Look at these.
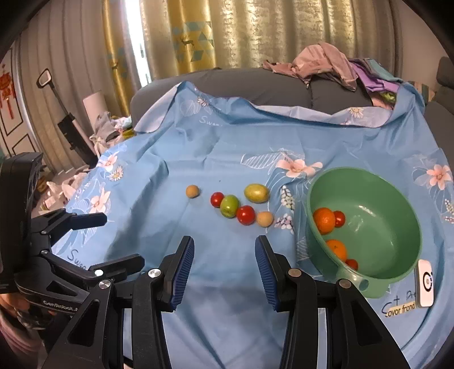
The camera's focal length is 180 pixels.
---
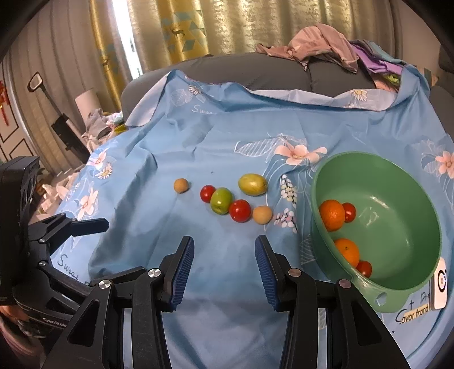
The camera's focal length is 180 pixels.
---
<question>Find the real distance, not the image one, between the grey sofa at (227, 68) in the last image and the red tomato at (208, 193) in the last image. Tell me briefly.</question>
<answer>About 48.1cm, straight-line.</answer>
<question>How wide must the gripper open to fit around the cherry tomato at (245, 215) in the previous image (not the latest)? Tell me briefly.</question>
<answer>Approximately 3.1cm.</answer>
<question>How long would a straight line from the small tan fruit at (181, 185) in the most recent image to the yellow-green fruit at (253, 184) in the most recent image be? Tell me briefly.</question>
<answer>Roughly 12.4cm in a straight line.</answer>
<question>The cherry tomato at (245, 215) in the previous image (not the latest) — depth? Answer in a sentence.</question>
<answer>Its depth is about 27.3cm.</answer>
